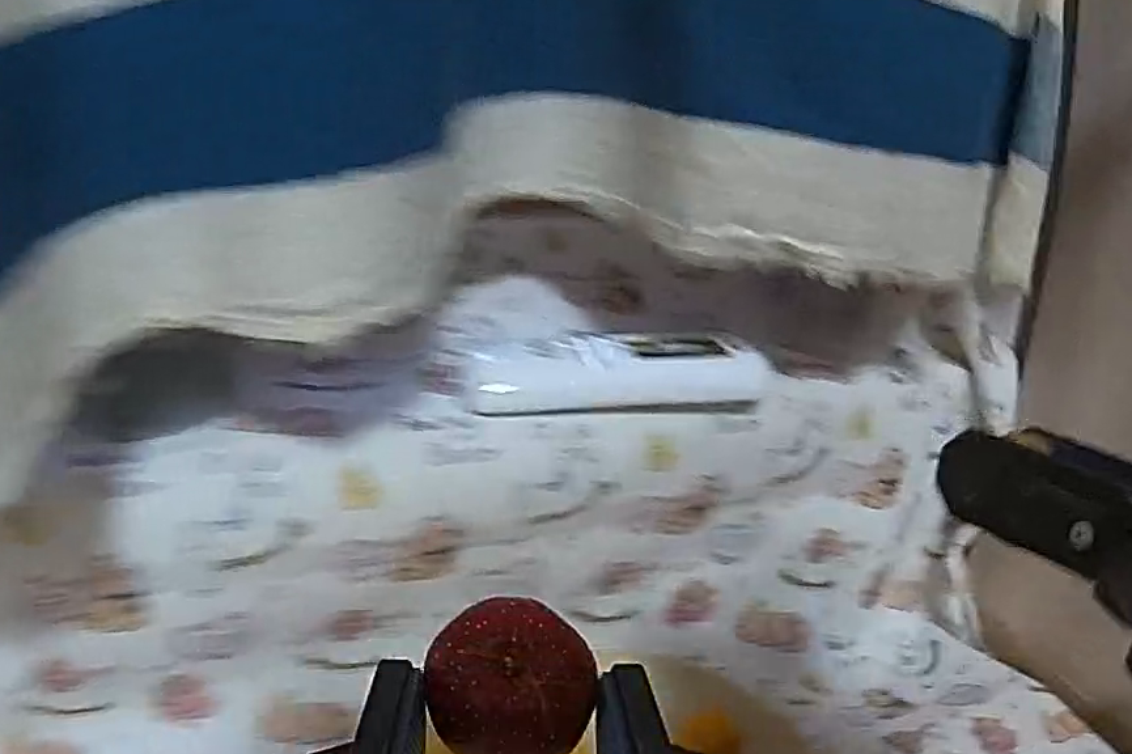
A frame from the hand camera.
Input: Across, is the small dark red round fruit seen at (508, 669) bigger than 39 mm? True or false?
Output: False
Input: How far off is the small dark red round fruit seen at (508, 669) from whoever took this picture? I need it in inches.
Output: 4.5 in
